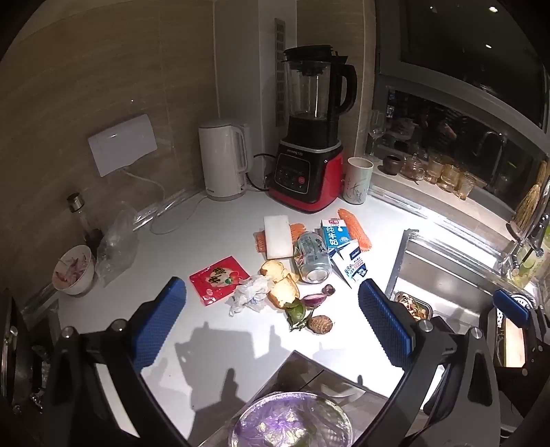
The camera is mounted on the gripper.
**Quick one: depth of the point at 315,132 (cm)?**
I'd estimate 53.5 centimetres.

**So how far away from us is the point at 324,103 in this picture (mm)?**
489 millimetres, roughly.

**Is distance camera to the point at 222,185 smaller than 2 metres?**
yes

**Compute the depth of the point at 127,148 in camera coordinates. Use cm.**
44.6 centimetres.

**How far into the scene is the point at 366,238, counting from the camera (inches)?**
19.8 inches.

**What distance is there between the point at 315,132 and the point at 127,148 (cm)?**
Looks like 51.6 centimetres.

